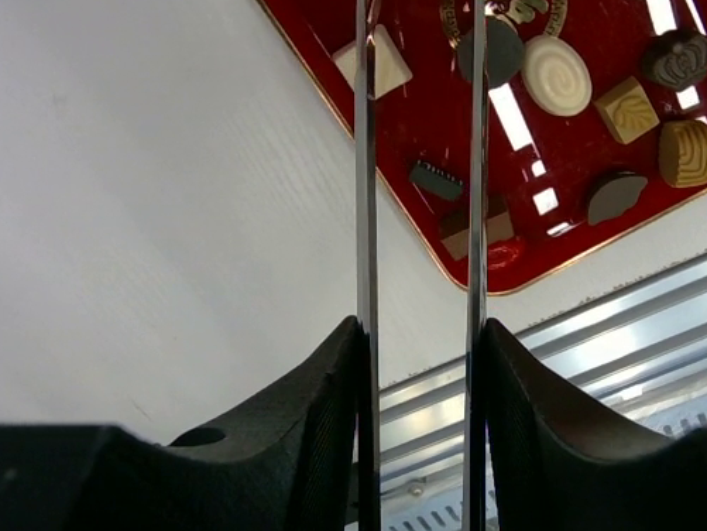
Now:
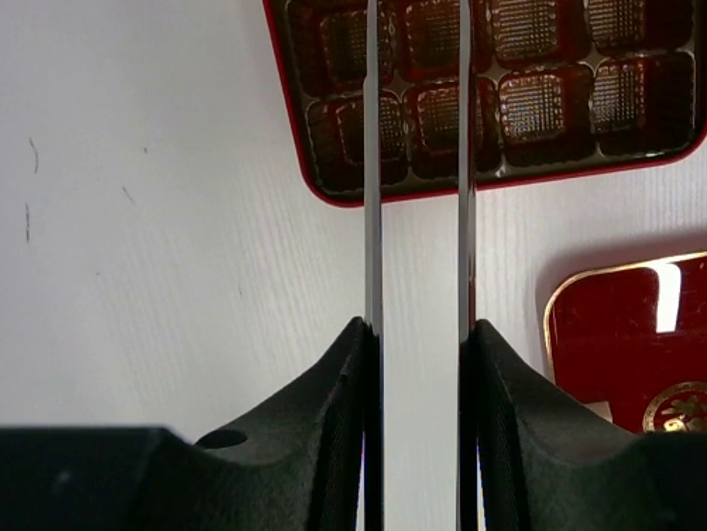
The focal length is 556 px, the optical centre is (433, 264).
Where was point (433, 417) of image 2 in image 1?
[182, 143]
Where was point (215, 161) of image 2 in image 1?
out of view
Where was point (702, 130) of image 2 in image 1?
out of view
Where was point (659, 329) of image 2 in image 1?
out of view
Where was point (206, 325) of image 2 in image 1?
out of view
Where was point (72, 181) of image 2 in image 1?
out of view
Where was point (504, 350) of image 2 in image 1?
on the gripper
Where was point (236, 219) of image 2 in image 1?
out of view
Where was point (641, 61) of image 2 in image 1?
out of view
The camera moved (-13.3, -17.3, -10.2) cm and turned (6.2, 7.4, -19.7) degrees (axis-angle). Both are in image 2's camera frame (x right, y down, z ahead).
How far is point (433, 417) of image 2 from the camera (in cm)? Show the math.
In image 1: (182, 143)
Lens distortion: small
Corrected for the turn = (182, 143) rotated by (-6.2, -7.4, 19.7) degrees = (148, 106)
Shift in y = 106 − 417 = -311 px
Pixels from centre = 106 − 264 = -158 px
Depth = (focal length × move down − pixels from centre × move ahead) ÷ shift = (556 × (-17.3) − (-158) × (-10.2)) ÷ (-311) = (-9618.8 − 1611.6) ÷ (-311) = -11230.4 ÷ (-311) = 36.1 cm
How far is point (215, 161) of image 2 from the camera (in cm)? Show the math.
In image 1: out of view, so can't triangulate
Depth by eye ≈ 30.4 cm
